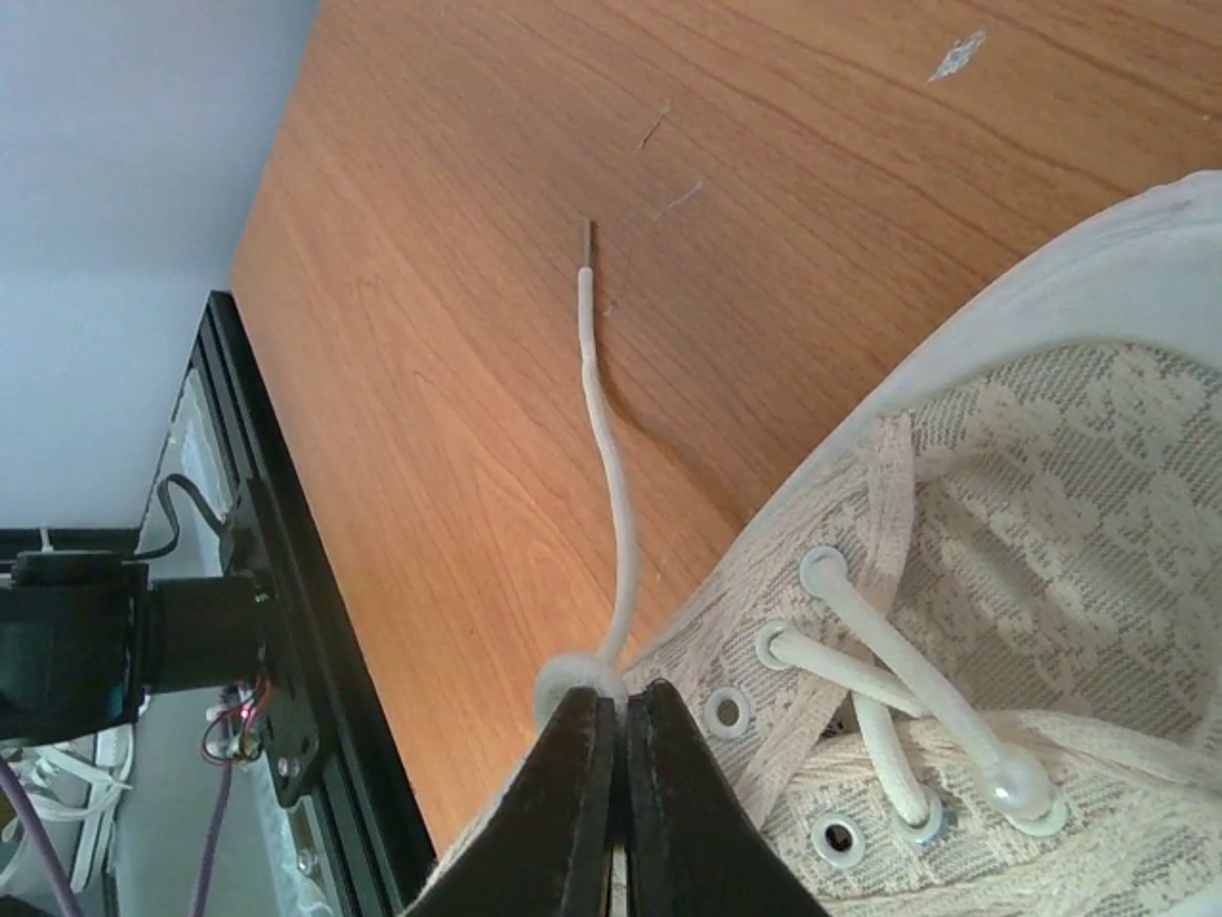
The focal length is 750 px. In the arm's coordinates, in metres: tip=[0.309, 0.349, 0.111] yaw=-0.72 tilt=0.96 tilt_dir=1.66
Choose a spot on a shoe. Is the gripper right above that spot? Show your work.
Shoe: pixel (884, 740)
Where the gripper would land: (815, 687)
Offset right in the image ~ 0.012 m
Offset up in the image ~ -0.007 m
Image right, in the arm's axes = (cos(yaw), sin(yaw)) = (cos(-0.72), sin(-0.72)) = (0.752, -0.659)
Image up, in the arm's axes = (-sin(yaw), cos(yaw)) = (0.659, 0.752)
Move = offset right * image right + offset up * image up = 0.012 * (0.752, -0.659) + (-0.007) * (0.659, 0.752) = (0.004, -0.013) m
New position = tip + move = (0.309, 0.349) + (0.004, -0.013) = (0.313, 0.336) m
Distance to move = sqrt(0.004**2 + (-0.013)**2) = 0.014 m
Lined up (within 0.02 m)? 0.014 < 0.02, so yes
